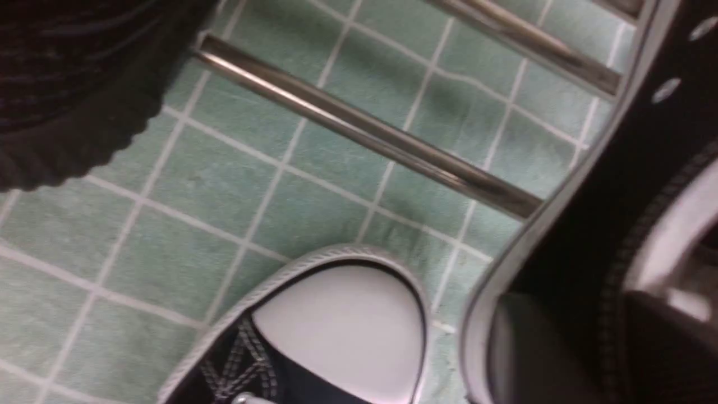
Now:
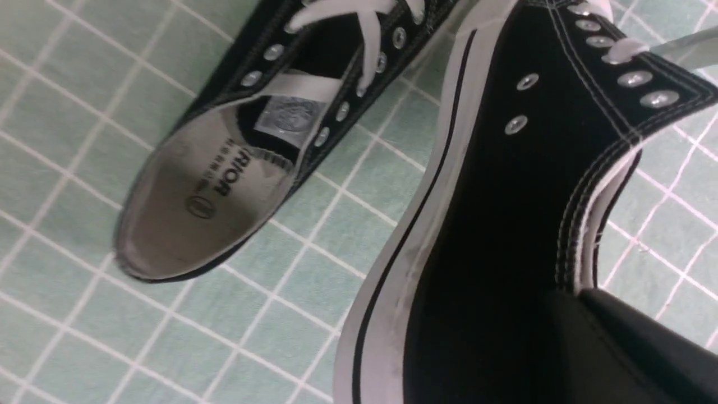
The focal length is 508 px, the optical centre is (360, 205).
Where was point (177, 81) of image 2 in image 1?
out of view
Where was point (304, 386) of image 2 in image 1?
out of view
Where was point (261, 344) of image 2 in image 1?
out of view
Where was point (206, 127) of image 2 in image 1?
out of view
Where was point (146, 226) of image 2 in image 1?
out of view
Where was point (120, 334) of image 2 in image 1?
out of view
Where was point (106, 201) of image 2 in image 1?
out of view
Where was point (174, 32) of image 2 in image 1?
out of view
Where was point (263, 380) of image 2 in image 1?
out of view
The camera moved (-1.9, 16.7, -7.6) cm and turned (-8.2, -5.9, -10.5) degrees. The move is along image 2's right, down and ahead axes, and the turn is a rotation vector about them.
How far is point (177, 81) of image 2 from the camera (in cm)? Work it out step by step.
Same point in image 1: out of view, so can't triangulate
Depth ≈ 30.2 cm
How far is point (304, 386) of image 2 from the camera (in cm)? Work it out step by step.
Same point in image 1: out of view, so can't triangulate
Depth ≈ 33.1 cm
